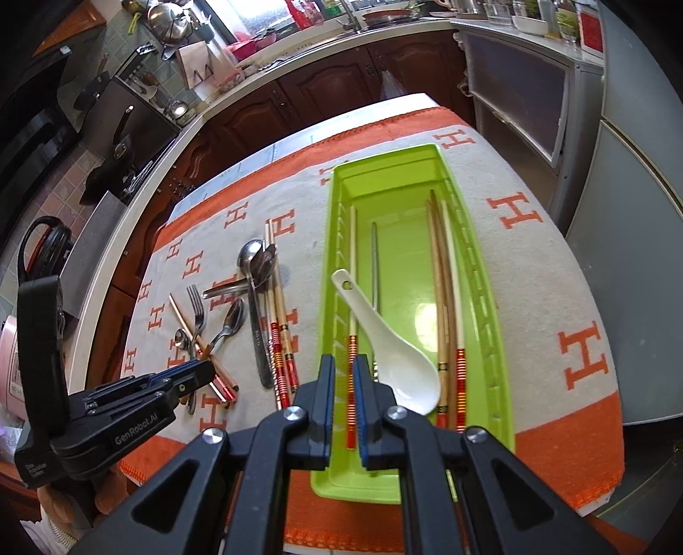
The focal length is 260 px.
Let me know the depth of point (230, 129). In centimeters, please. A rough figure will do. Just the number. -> 88
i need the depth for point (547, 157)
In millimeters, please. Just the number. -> 450
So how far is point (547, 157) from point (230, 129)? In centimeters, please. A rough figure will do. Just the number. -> 116
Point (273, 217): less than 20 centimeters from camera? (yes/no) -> no
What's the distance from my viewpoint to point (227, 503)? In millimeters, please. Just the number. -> 52
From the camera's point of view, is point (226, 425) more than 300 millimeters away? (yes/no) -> no
